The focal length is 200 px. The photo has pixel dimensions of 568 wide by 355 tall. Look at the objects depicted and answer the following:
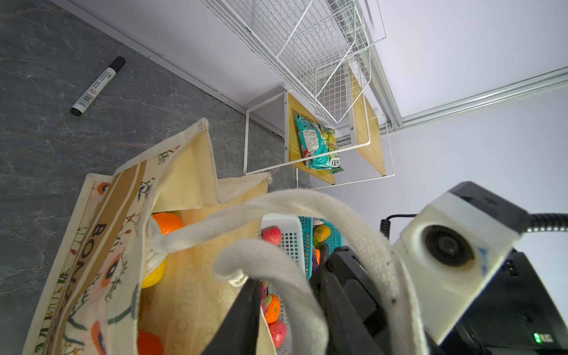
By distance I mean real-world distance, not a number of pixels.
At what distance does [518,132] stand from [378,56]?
1.679 ft

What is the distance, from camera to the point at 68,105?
318mm

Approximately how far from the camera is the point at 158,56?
451 millimetres

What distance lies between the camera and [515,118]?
604 millimetres

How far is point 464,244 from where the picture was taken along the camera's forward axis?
0.290ft

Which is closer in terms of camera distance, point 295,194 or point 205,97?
point 295,194

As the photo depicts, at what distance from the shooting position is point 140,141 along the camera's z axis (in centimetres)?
39.1

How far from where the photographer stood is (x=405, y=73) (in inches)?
21.09

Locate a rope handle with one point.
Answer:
[353,215]

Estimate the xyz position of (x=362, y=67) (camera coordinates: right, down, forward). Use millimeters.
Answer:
(185, -247, 489)

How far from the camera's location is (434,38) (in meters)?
0.44

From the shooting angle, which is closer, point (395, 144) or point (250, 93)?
point (250, 93)

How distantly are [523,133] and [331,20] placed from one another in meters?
0.67

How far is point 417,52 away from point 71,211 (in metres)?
0.73

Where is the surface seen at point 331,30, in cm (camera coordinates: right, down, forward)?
(9.4, -28.7, 42.4)

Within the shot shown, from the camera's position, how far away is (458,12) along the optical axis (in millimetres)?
387

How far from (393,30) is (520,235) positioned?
18.85 inches

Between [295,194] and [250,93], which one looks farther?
[250,93]
